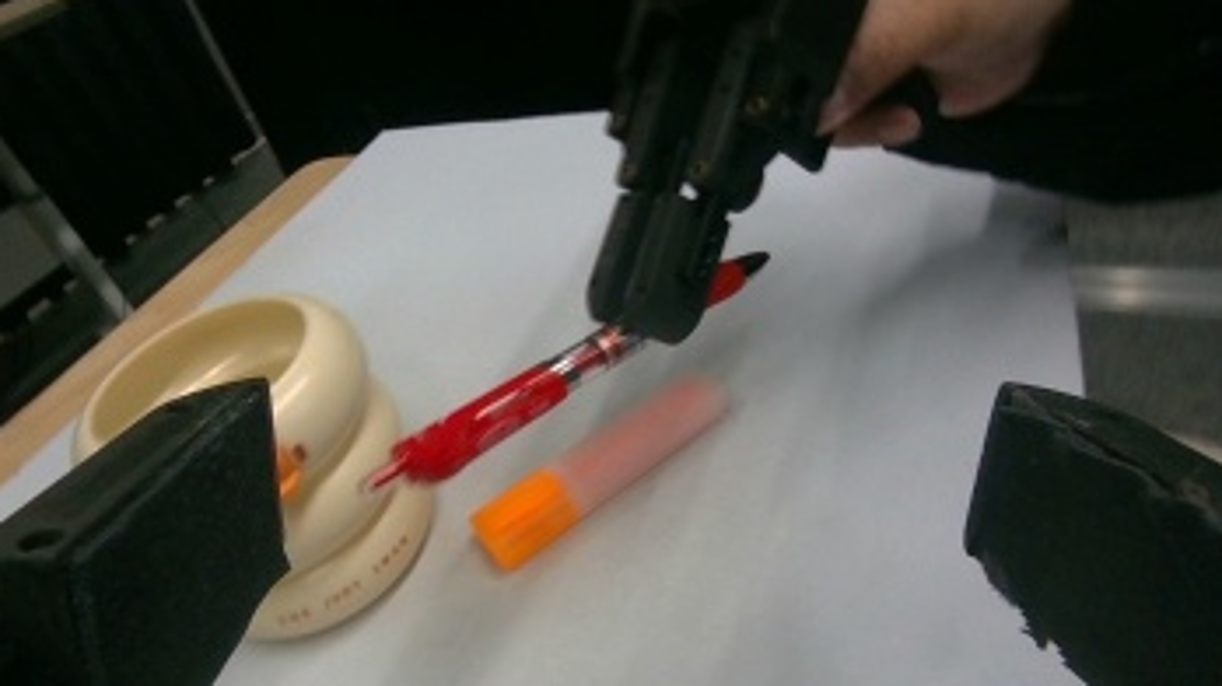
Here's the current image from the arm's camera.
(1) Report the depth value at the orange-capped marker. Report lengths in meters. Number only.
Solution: 0.293
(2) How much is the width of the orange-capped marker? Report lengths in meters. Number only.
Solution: 0.023
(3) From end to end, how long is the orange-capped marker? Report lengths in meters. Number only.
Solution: 0.115
